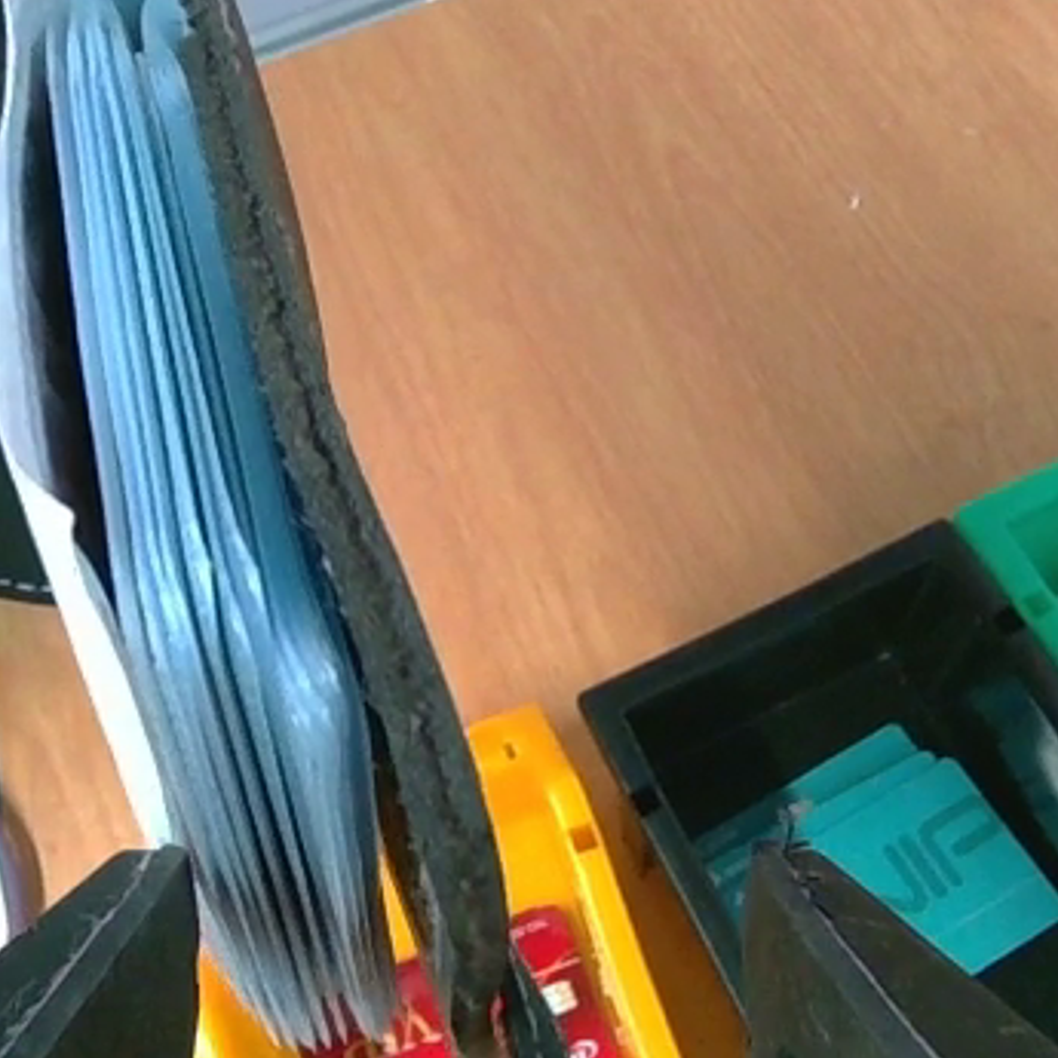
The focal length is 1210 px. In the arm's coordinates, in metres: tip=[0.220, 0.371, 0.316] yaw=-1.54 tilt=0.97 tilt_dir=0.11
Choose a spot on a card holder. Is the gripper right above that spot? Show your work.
Card holder: pixel (354, 587)
Spot straight below the gripper: (468, 912)
Offset right in the image ≈ -0.005 m
Offset up in the image ≈ 0.018 m
Image right, in the arm's axes = (cos(yaw), sin(yaw)) = (cos(-1.54), sin(-1.54)) = (0.031, -1.000)
Image up, in the arm's axes = (-sin(yaw), cos(yaw)) = (1.000, 0.031)
Move = offset right * image right + offset up * image up = -0.005 * (0.031, -1.000) + 0.018 * (1.000, 0.031) = (0.018, 0.006) m
Target = tip + move = (0.220, 0.371) + (0.018, 0.006) = (0.238, 0.377) m
Length of the move = sqrt(0.018^2 + 0.006^2) = 0.019 m
Lined up (within 0.02 m)? 0.019 < 0.02, so yes
